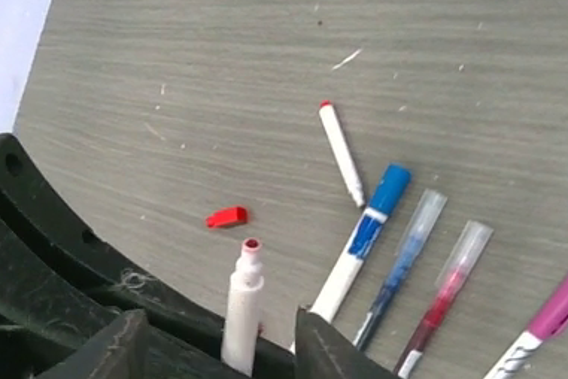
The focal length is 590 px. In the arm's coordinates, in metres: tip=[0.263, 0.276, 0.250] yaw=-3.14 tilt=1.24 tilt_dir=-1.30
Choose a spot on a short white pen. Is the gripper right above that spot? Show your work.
Short white pen: pixel (243, 306)
Spot straight below the gripper: (477, 370)
Gap right in the image ~ -0.003 m
Gap up in the image ~ 0.006 m
Image right, in the arm's axes = (cos(yaw), sin(yaw)) = (cos(-3.14), sin(-3.14)) = (-1.000, -0.002)
Image up, in the arm's axes = (-sin(yaw), cos(yaw)) = (0.002, -1.000)
Move = gap right * image right + gap up * image up = -0.003 * (-1.000, -0.002) + 0.006 * (0.002, -1.000) = (0.003, -0.006) m
Goal = tip + move = (0.263, 0.276) + (0.003, -0.006) = (0.266, 0.270) m
Length of the move = sqrt(0.003**2 + (-0.006)**2) = 0.007 m
Lined up (within 0.02 m)? 0.007 < 0.02, so yes
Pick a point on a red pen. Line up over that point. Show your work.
Red pen: pixel (476, 235)
Spot straight below the gripper: (477, 370)
Gap right in the image ~ 0.011 m
Gap up in the image ~ 0.075 m
Image right, in the arm's axes = (cos(yaw), sin(yaw)) = (cos(-3.14), sin(-3.14)) = (-1.000, -0.002)
Image up, in the arm's axes = (-sin(yaw), cos(yaw)) = (0.002, -1.000)
Move = gap right * image right + gap up * image up = 0.011 * (-1.000, -0.002) + 0.075 * (0.002, -1.000) = (-0.011, -0.075) m
Goal = tip + move = (0.263, 0.276) + (-0.011, -0.075) = (0.252, 0.201) m
Length of the move = sqrt((-0.011)**2 + (-0.075)**2) = 0.076 m
Already lined up (within 0.02 m)? 0.076 >= 0.02, so no
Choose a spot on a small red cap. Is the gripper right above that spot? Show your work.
Small red cap: pixel (230, 217)
Spot straight below the gripper: (477, 370)
Gap right in the image ~ -0.162 m
Gap up in the image ~ 0.120 m
Image right, in the arm's axes = (cos(yaw), sin(yaw)) = (cos(-3.14), sin(-3.14)) = (-1.000, -0.002)
Image up, in the arm's axes = (-sin(yaw), cos(yaw)) = (0.002, -1.000)
Move = gap right * image right + gap up * image up = -0.162 * (-1.000, -0.002) + 0.120 * (0.002, -1.000) = (0.162, -0.120) m
Goal = tip + move = (0.263, 0.276) + (0.162, -0.120) = (0.425, 0.156) m
Length of the move = sqrt(0.162**2 + (-0.120)**2) = 0.202 m
Lined up (within 0.02 m)? 0.202 >= 0.02, so no
